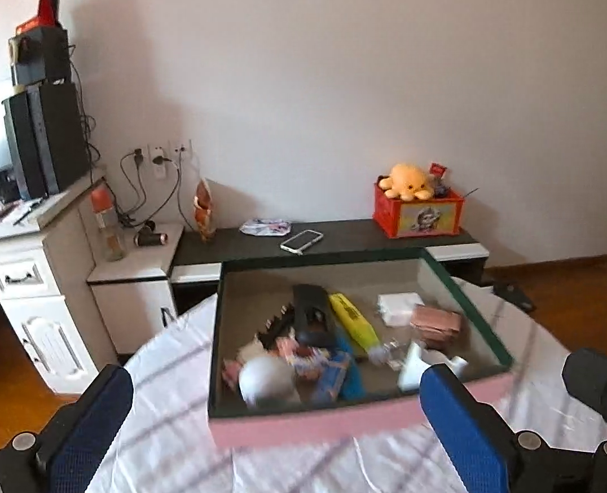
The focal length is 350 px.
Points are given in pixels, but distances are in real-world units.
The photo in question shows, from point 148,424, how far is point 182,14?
1288 mm

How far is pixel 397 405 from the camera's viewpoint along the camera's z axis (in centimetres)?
25.5

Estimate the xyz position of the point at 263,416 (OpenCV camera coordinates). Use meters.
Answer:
(-0.029, 0.128, 0.241)

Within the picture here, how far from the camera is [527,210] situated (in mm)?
1603

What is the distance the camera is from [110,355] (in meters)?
1.10

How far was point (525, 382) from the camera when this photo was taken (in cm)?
30.4

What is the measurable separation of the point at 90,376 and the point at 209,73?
1175 mm

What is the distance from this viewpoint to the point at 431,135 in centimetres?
135.7

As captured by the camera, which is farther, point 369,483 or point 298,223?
point 298,223

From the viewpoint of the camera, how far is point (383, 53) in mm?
1185

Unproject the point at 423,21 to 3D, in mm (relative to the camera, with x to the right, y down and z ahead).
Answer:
(507, -915, 1140)

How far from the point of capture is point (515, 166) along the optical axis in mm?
1477

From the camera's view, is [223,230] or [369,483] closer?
[369,483]

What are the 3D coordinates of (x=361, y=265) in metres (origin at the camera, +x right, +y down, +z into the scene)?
(0.078, 0.025, 0.462)

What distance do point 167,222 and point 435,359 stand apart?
1.25 metres

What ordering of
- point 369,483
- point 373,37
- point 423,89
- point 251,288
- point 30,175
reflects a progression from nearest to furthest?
point 369,483, point 251,288, point 30,175, point 373,37, point 423,89

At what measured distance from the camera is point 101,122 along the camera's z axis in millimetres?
1115

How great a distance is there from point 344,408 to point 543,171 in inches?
73.40

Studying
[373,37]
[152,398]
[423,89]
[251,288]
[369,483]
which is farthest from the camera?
[423,89]

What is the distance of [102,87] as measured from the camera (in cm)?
105.7

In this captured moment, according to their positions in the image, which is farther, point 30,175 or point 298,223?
point 298,223

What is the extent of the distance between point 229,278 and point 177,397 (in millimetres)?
172

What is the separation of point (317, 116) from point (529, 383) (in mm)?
1166
